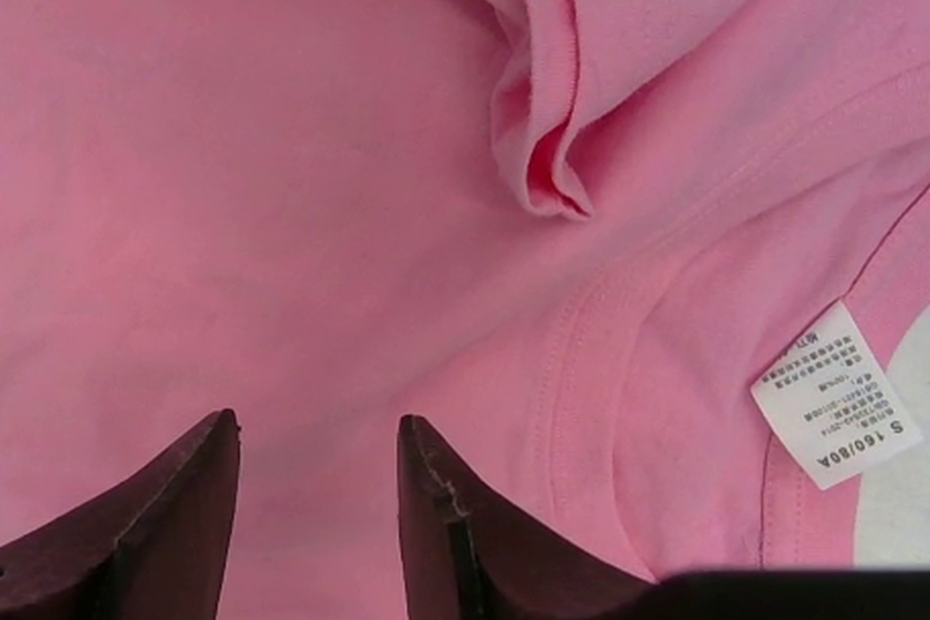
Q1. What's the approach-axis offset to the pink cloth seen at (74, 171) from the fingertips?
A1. 95mm.

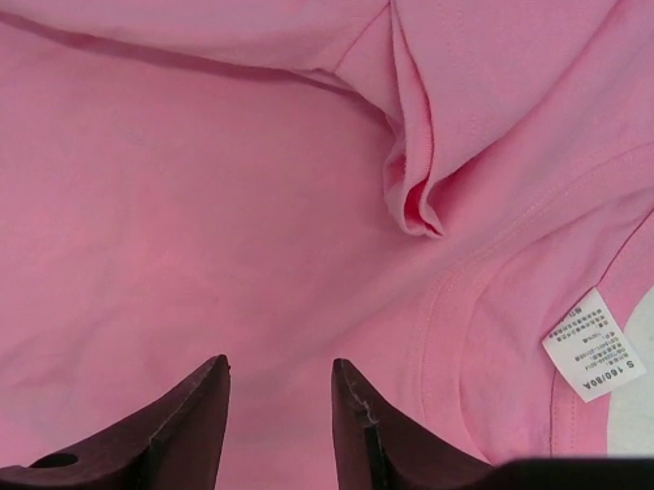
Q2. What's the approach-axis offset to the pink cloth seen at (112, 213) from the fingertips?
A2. 103mm.

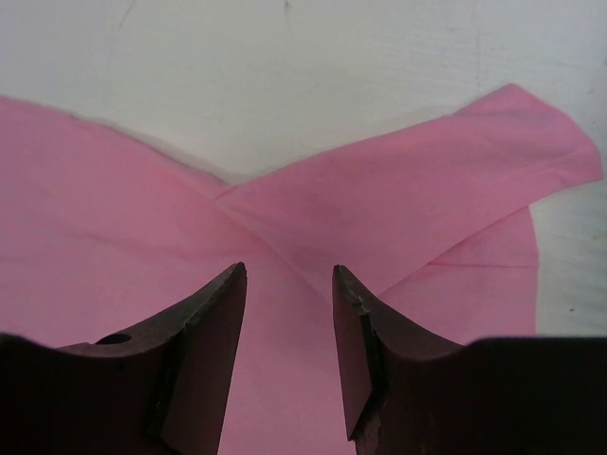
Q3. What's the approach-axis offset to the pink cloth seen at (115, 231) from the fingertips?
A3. 87mm.

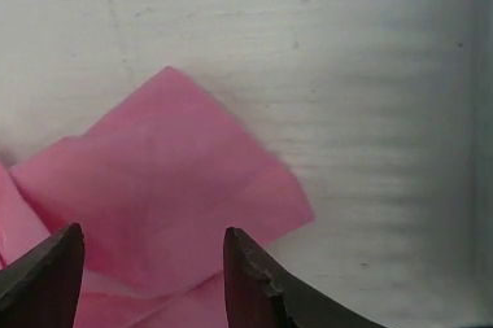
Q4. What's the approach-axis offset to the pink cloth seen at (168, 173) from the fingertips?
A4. 41mm.

